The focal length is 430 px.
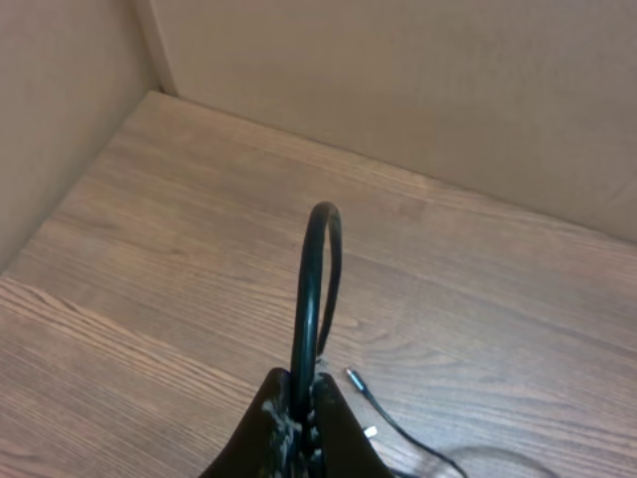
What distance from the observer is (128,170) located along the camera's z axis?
26.19 inches

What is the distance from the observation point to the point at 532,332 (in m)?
0.550

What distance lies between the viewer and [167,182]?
2.149ft

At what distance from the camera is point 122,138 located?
0.695 m

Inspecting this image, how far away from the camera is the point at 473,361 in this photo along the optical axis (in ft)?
1.742

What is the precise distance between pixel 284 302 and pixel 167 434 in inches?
8.10

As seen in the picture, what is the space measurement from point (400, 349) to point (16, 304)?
503 mm

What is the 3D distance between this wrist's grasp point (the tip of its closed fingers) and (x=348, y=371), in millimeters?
446

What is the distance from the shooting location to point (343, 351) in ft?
1.753

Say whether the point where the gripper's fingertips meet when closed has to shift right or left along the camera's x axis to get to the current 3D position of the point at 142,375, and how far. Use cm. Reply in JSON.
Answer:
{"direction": "left", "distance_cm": 21.0}

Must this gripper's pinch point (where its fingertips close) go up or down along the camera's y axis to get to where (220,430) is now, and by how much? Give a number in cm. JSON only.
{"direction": "down", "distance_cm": 18.5}

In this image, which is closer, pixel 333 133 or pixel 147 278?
pixel 147 278

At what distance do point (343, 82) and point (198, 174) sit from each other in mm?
258

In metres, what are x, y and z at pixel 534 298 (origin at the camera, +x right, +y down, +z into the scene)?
(0.284, 0.078, 0.573)

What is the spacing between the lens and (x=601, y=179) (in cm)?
55.2

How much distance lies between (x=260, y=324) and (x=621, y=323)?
463 mm

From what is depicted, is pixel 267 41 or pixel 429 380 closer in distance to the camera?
pixel 429 380

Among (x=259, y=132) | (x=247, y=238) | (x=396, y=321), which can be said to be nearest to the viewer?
(x=396, y=321)

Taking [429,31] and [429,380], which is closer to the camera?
[429,31]

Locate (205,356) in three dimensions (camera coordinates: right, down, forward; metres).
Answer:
(-0.140, 0.145, 0.528)

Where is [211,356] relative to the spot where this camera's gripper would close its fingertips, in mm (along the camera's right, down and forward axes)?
(-129, 111, 433)

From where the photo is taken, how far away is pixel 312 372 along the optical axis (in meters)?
0.088

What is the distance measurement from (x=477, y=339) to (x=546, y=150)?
253mm

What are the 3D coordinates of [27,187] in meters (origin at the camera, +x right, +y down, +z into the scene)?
(-0.408, -0.071, 0.589)

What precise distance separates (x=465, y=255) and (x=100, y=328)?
1.622 feet

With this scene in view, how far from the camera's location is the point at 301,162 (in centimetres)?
67.6

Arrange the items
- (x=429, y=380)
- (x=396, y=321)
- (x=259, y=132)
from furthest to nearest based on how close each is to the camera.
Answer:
(x=259, y=132) → (x=396, y=321) → (x=429, y=380)
